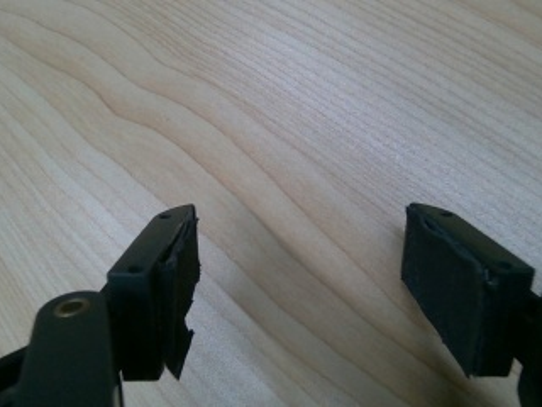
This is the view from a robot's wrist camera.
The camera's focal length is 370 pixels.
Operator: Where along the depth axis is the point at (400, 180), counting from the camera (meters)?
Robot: 0.114 meters
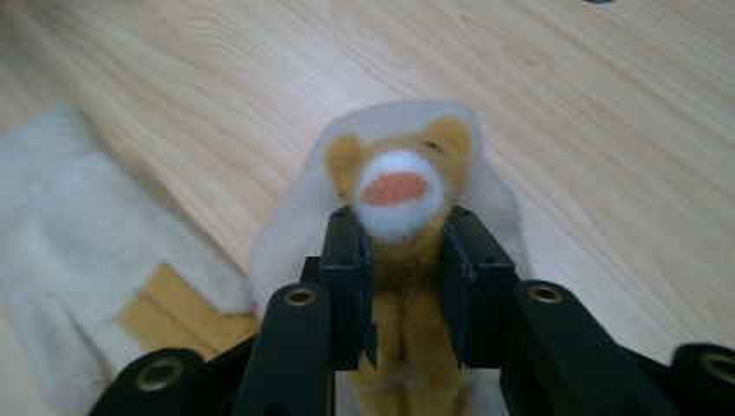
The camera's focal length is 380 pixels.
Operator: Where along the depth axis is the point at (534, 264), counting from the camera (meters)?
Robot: 0.211 meters
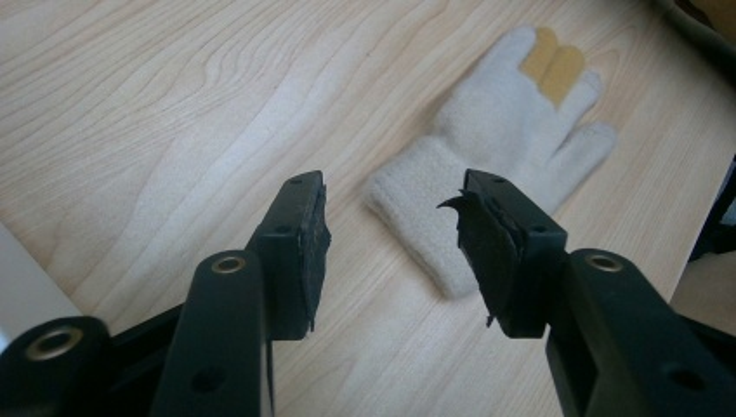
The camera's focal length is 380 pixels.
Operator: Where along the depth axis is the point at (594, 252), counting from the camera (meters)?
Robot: 0.075 meters
